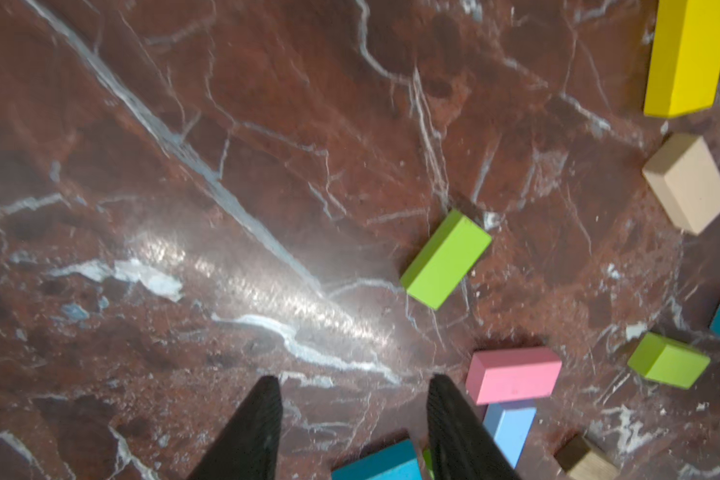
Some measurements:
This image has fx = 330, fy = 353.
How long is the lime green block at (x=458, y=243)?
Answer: It comes to about 2.0 inches.
